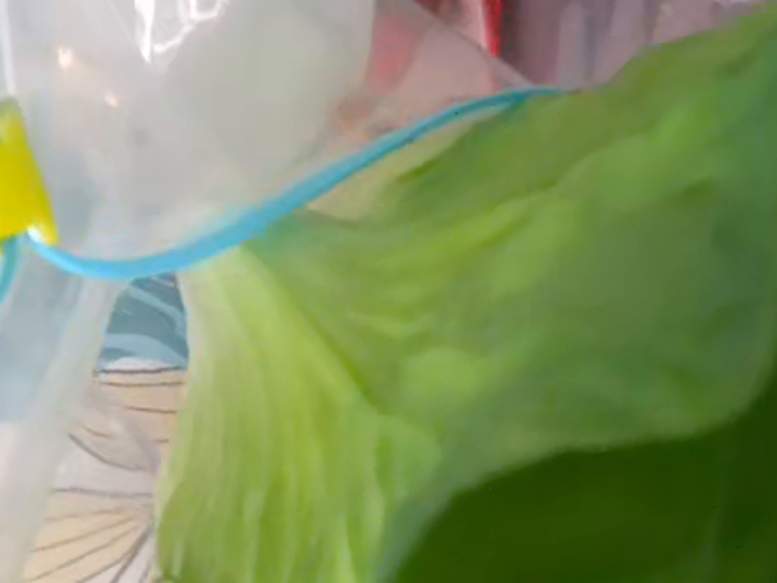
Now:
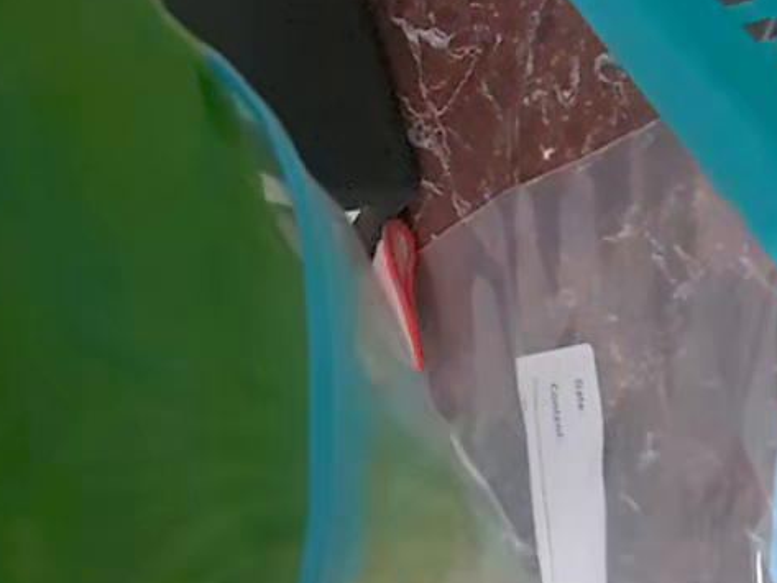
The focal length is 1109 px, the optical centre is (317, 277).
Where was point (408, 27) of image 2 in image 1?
out of view
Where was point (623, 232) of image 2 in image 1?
out of view
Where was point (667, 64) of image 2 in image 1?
out of view
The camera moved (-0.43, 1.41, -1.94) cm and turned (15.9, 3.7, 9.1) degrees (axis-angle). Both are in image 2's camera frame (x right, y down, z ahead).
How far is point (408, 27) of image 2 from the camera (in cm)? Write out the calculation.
Match in image 1: out of view, so can't triangulate
Depth ≈ 52.1 cm
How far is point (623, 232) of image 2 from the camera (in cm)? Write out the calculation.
Match in image 1: out of view, so can't triangulate
Depth ≈ 39.3 cm
